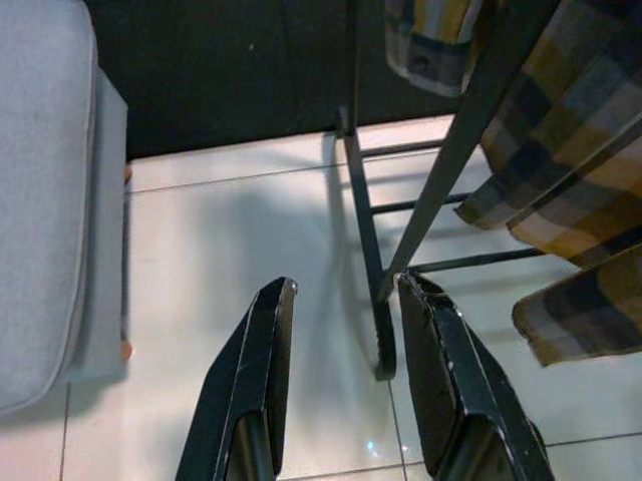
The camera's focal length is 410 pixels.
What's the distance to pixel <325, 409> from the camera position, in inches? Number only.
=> 25.2
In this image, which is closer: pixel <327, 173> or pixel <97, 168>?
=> pixel <97, 168>
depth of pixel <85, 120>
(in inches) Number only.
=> 19.9
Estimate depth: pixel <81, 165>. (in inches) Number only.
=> 18.7
